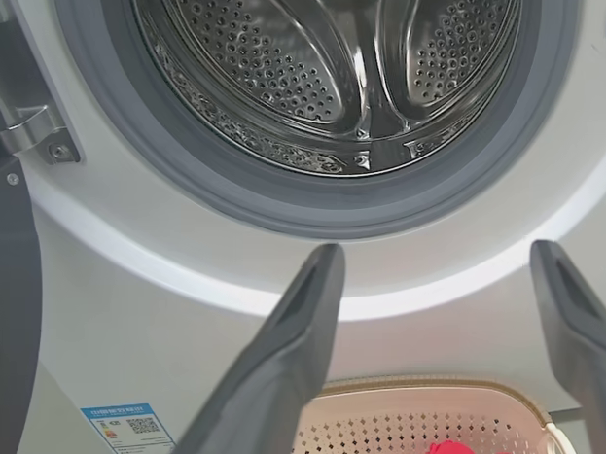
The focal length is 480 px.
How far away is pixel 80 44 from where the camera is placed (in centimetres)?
32.5

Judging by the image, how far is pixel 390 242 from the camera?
1.284 feet

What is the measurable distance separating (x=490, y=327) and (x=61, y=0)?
393 mm

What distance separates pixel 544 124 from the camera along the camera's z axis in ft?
1.046

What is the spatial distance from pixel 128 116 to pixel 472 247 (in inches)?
10.69

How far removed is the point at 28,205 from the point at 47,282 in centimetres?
9.9

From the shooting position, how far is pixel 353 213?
37.7 centimetres

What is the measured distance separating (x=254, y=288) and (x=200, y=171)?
0.367 ft

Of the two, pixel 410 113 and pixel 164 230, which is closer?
pixel 164 230

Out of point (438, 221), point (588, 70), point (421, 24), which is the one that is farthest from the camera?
point (421, 24)

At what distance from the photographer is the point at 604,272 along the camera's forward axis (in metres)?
0.369

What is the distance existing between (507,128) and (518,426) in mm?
276

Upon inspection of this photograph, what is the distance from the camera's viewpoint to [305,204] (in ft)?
1.260

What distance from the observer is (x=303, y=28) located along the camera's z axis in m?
0.649

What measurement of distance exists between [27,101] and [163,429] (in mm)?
330

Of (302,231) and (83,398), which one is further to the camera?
(83,398)

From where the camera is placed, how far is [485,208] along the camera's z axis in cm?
36.4

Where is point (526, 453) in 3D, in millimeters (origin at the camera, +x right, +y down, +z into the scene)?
(200, 210, 406)

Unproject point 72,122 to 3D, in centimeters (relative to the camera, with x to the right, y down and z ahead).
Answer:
(-14.9, -7.0, 35.8)

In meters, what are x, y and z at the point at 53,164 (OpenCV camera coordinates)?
(-0.166, -0.043, 0.374)

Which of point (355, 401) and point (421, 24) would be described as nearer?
point (355, 401)

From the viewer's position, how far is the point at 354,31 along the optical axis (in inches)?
24.37

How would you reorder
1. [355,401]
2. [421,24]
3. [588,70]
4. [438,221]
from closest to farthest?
1. [588,70]
2. [438,221]
3. [355,401]
4. [421,24]
